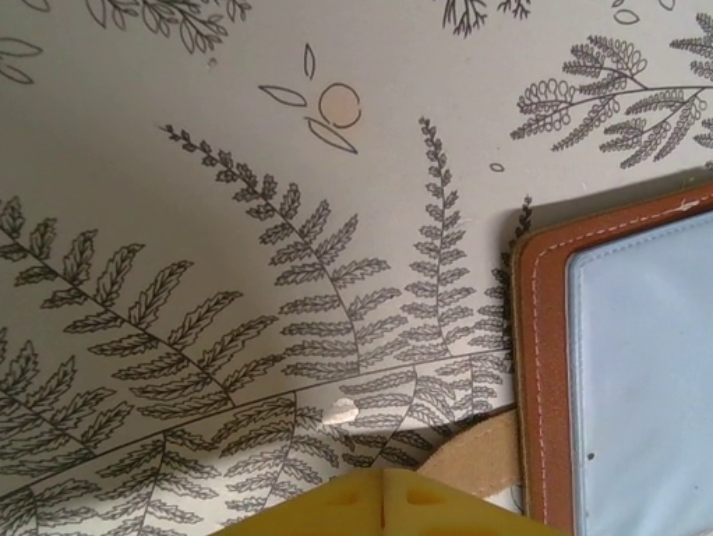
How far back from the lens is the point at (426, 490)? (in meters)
Approximately 0.080 meters.

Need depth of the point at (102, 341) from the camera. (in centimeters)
The point at (102, 341) sits about 9.0 centimeters away.

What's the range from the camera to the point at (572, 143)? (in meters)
It's roughly 0.111 meters from the lens.

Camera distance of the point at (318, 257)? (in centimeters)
Around 9.9 centimeters.

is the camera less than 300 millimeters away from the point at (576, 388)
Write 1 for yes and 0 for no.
1

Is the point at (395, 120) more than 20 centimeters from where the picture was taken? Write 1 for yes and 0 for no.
0

